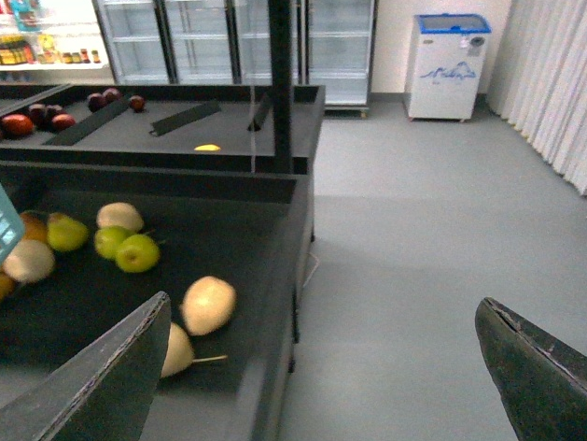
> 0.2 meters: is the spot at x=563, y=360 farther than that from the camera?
No.
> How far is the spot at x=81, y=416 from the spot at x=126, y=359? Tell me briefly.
The distance is about 0.013 meters.
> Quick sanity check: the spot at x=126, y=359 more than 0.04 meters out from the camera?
Yes.
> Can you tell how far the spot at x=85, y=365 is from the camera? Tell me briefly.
It's 0.070 meters away.
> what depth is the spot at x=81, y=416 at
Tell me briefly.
That's 0.064 meters.
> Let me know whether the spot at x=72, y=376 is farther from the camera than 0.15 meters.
No.
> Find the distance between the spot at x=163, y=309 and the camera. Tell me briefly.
It's 0.094 meters away.
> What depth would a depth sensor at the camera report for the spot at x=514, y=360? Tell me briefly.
It's roughly 0.084 meters from the lens.
